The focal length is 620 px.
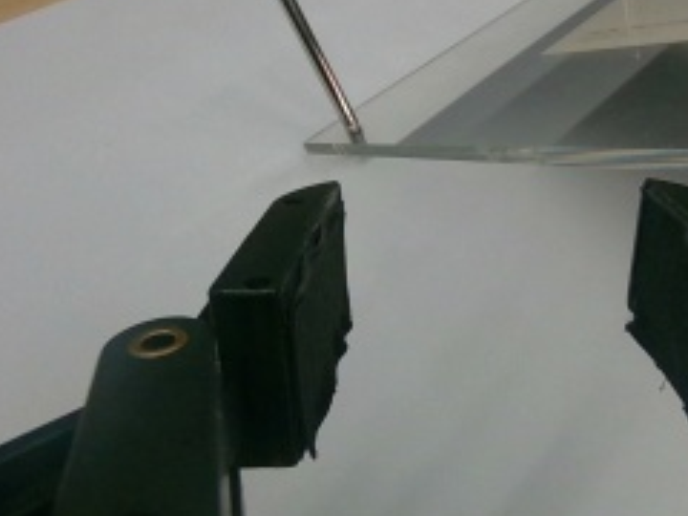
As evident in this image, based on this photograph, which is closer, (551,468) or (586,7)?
(551,468)

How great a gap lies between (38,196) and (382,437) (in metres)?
0.154

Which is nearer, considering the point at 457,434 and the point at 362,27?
the point at 457,434

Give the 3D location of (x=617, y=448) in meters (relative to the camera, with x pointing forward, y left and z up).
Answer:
(0.170, -0.079, -0.056)

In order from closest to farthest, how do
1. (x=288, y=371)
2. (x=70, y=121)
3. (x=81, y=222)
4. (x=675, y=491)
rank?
(x=288, y=371) → (x=675, y=491) → (x=81, y=222) → (x=70, y=121)

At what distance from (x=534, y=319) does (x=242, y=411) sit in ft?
0.447

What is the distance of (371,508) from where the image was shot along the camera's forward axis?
165 millimetres

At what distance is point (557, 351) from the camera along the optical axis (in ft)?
0.626

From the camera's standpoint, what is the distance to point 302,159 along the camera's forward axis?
251 millimetres

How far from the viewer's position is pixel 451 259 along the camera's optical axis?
21.6 cm

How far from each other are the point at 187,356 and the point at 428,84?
8.87 inches

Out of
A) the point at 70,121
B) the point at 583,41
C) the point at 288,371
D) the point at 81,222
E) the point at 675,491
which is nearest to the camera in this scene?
the point at 288,371

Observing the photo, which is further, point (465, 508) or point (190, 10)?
point (190, 10)

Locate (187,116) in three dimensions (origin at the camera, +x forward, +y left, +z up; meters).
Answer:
(0.269, 0.062, 0.058)

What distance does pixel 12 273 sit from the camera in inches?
8.70

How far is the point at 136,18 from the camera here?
0.314 meters

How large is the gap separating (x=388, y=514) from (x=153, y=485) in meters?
0.117

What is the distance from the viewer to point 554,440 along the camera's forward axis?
0.173 m

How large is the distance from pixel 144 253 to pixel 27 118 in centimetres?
9.1

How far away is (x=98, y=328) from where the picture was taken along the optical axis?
20.6 centimetres

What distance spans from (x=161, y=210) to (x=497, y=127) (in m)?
0.136

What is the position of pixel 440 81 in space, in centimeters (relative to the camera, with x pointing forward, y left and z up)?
(28.0, -4.4, 8.0)

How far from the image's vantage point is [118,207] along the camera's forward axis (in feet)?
0.781
